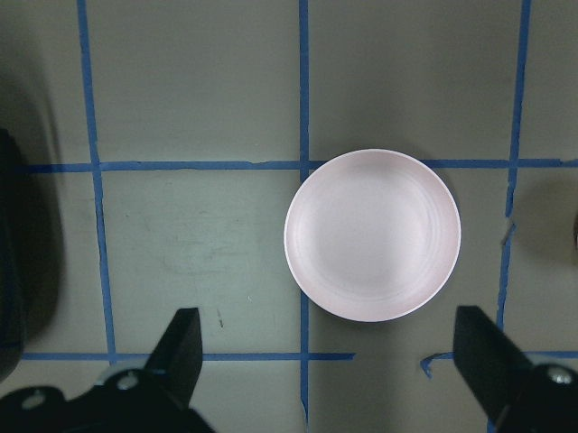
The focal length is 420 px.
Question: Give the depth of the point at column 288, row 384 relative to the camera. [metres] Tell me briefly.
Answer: 0.533 m from the camera.

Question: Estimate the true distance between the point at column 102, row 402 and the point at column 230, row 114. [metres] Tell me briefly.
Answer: My estimate is 0.412 m.

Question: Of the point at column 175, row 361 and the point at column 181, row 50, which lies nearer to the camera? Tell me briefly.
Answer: The point at column 175, row 361 is closest.

